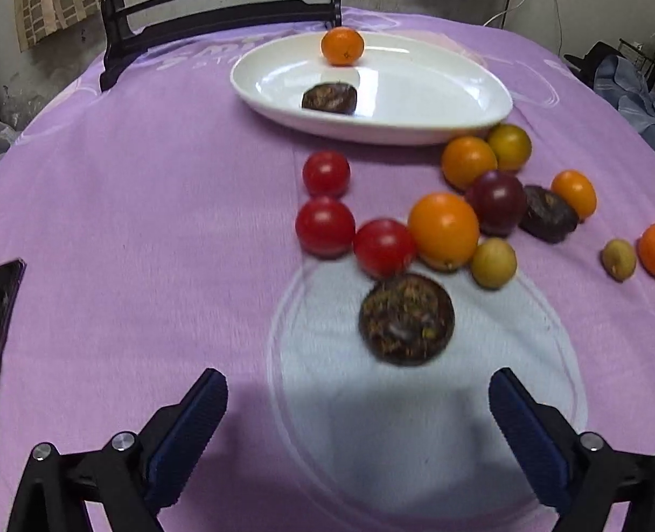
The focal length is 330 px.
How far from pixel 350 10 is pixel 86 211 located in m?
0.554

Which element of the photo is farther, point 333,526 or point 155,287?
point 155,287

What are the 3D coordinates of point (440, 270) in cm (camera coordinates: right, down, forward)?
(6.0, 0.2, 16.8)

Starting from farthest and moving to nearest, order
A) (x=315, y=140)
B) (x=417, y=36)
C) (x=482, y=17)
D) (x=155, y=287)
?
(x=482, y=17) → (x=417, y=36) → (x=315, y=140) → (x=155, y=287)

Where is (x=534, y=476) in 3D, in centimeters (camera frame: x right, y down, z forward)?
(5.4, 5.7, 6.3)

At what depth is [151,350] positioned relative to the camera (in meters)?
0.141

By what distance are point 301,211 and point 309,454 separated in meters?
0.111

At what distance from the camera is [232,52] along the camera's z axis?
0.352m

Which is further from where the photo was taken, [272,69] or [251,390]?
[272,69]

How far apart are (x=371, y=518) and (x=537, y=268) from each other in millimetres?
162

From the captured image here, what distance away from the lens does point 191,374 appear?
0.135 m

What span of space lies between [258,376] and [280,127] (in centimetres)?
19.1

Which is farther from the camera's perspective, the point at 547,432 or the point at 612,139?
the point at 612,139

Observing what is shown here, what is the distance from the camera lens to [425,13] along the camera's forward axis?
84.9cm

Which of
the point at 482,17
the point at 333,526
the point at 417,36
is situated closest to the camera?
the point at 333,526

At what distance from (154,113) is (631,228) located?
450mm

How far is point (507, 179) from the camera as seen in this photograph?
16.4cm

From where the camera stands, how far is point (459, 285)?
0.535 feet

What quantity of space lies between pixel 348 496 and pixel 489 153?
0.677 ft

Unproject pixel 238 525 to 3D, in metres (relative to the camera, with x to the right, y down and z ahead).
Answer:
(-0.038, 0.101, 0.098)

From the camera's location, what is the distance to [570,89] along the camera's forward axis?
1.117ft

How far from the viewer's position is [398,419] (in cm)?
12.4

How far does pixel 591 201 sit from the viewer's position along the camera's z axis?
0.588 feet
